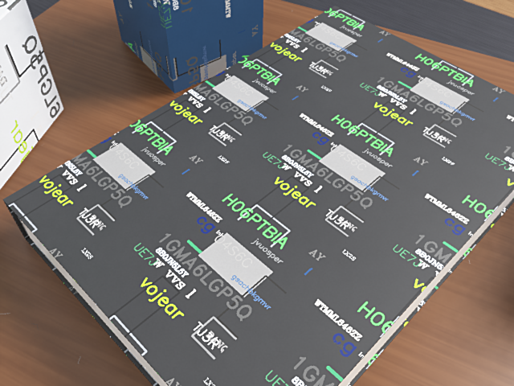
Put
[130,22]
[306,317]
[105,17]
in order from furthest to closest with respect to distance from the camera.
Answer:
1. [105,17]
2. [130,22]
3. [306,317]

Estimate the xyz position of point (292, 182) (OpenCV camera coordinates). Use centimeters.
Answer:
(1.7, -0.5, 24.4)

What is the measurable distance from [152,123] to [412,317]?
157mm

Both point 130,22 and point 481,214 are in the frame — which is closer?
point 481,214

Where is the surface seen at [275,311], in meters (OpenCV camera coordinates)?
(0.007, 0.046, 0.201)

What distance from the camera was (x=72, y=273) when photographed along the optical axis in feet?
0.693

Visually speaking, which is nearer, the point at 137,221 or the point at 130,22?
the point at 137,221

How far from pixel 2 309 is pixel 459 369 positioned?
0.660ft

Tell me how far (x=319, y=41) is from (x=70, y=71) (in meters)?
0.164

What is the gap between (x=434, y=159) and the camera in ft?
0.835

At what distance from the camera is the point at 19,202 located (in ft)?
0.769

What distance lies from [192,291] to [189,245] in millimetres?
22

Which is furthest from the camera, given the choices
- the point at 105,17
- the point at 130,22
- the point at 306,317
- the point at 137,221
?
the point at 105,17

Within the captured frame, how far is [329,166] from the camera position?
0.251 m

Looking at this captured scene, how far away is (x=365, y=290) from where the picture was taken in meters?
0.208

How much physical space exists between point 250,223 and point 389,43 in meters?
0.160

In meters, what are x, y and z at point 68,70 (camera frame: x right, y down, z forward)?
(-0.125, -0.081, 0.347)

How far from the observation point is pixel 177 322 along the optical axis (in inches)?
7.79

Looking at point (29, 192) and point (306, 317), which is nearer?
point (306, 317)

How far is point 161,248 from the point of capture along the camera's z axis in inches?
8.63

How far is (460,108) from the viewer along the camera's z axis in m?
0.279

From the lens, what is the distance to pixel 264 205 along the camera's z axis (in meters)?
0.235

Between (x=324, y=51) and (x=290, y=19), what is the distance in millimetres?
92
